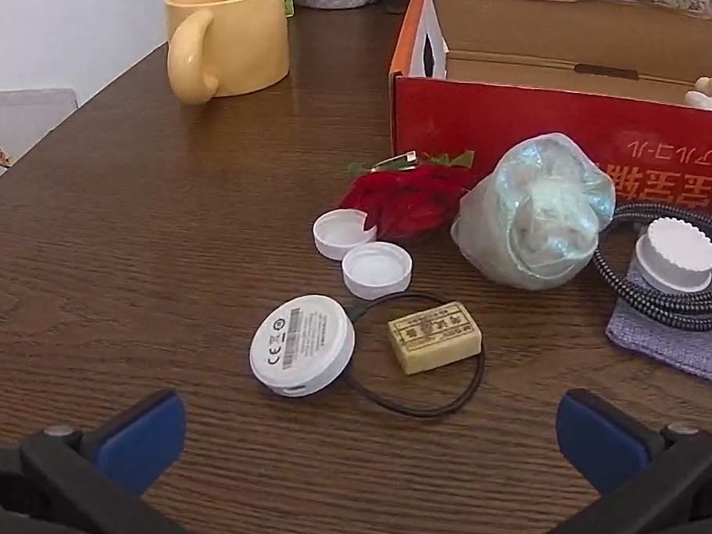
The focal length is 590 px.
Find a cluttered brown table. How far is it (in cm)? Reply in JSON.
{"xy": [63, 236], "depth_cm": 29.3}
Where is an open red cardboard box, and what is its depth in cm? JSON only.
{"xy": [649, 166], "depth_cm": 27.1}
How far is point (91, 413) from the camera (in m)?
0.202
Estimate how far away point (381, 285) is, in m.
0.245
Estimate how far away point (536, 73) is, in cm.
45.2
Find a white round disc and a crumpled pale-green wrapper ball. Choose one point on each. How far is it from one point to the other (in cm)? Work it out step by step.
White round disc: pixel (303, 344), depth ≈ 21.0 cm
Crumpled pale-green wrapper ball: pixel (535, 222), depth ≈ 21.7 cm
Difference in the image plane ≈ 9.8 cm
Depth difference = 21.7 - 21.0 = 0.7 cm
Total distance = √(difference in the image plane² + depth difference²) = √(9.8² + 0.7²) = 9.8 cm
